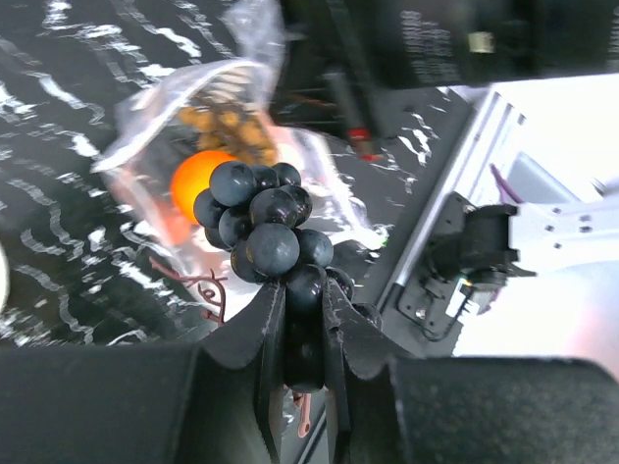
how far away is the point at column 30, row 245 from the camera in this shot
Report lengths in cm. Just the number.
38.1
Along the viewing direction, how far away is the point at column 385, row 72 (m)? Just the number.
0.152
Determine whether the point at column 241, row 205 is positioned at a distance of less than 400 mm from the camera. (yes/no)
Yes
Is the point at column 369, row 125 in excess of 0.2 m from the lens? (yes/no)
No
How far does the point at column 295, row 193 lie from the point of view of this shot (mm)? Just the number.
154
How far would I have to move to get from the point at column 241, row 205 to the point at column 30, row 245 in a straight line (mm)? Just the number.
341
